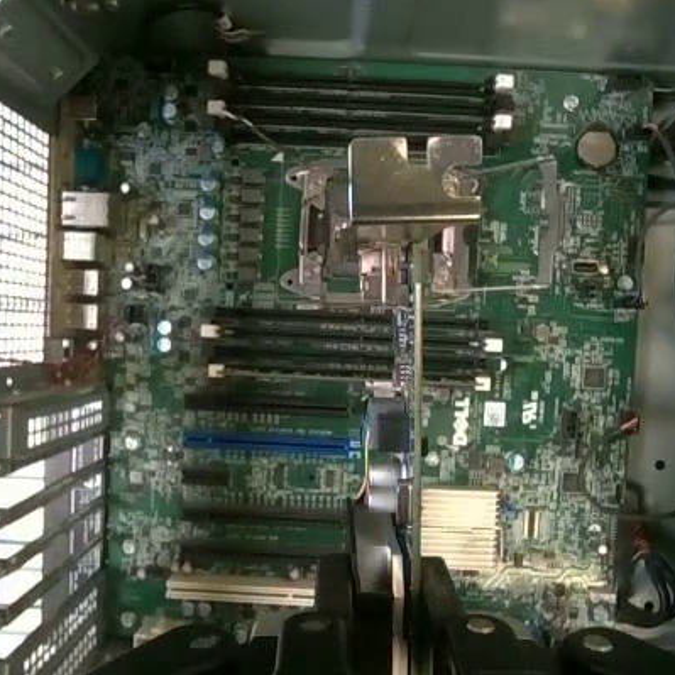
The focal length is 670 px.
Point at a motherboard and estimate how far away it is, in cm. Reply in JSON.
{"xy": [271, 296], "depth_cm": 35.8}
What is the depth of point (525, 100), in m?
0.35
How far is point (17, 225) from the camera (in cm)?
29.1
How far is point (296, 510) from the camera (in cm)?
36.4
